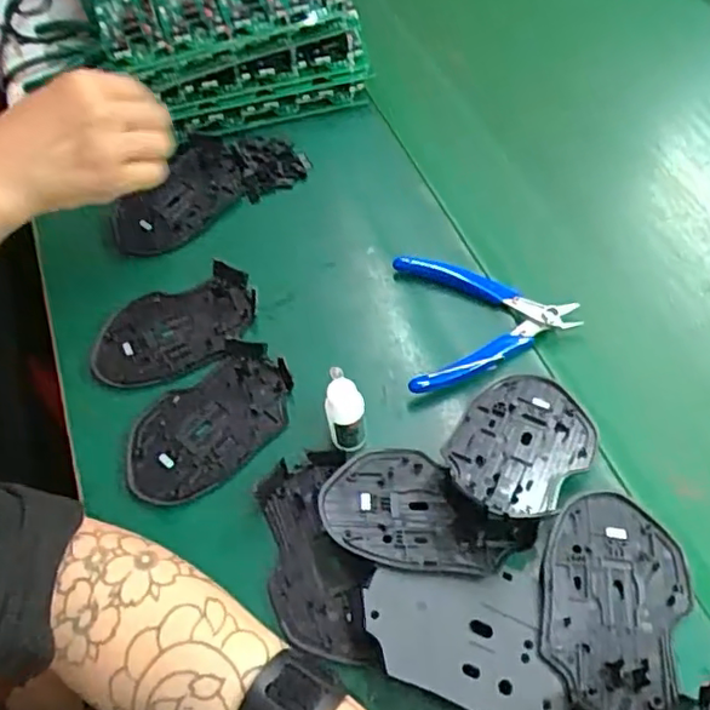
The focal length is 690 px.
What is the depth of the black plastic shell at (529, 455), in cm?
39.5
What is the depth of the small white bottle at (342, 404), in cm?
39.0
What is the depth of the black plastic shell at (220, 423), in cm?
42.9
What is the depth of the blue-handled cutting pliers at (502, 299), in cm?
45.6
